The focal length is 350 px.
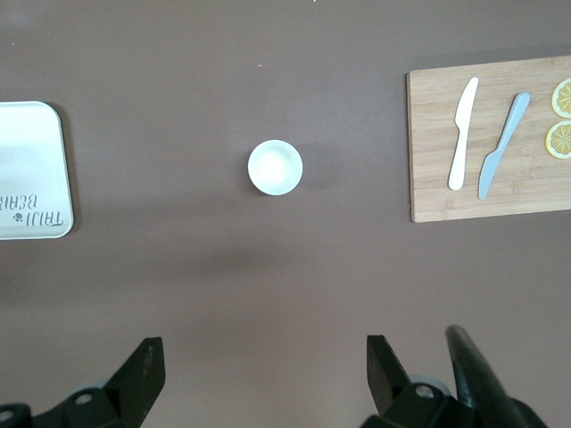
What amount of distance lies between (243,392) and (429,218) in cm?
45.1

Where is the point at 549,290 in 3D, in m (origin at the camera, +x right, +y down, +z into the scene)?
(0.454, 0.130, 0.593)

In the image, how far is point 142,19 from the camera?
1.723 ft

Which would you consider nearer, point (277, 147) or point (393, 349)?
point (277, 147)

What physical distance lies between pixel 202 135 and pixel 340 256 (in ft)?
0.987

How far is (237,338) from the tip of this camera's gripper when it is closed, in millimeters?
479

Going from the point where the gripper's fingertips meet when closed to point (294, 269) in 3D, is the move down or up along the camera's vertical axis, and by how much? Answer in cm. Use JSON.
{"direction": "down", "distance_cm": 3.3}

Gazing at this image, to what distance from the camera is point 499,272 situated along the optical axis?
588 mm

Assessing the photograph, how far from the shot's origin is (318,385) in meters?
0.624

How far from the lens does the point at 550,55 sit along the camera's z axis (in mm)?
532

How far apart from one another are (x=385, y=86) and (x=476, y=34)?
0.159 m

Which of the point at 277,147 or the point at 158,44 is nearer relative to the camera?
the point at 277,147

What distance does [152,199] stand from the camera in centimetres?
57.1

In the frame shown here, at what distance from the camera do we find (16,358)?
61.6 centimetres

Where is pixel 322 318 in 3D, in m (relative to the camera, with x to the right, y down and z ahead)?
(0.061, 0.181, 0.603)

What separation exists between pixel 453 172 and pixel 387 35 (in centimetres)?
23.8

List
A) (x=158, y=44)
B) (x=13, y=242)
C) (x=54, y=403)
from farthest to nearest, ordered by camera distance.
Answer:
(x=54, y=403), (x=13, y=242), (x=158, y=44)

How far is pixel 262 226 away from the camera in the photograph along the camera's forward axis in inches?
22.74

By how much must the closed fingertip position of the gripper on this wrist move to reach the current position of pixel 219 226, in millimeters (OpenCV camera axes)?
(-102, -42, 414)

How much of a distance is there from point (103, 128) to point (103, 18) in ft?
0.546

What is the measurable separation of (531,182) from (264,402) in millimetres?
594

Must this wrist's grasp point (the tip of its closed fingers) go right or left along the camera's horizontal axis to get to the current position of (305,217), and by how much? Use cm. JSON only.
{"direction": "right", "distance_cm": 4.1}

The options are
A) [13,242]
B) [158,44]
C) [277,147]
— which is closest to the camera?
[277,147]

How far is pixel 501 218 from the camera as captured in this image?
573 mm

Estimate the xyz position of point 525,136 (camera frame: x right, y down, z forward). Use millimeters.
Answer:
(376, -124, 539)

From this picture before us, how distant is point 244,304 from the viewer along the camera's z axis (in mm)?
599

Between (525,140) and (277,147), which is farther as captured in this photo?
(525,140)
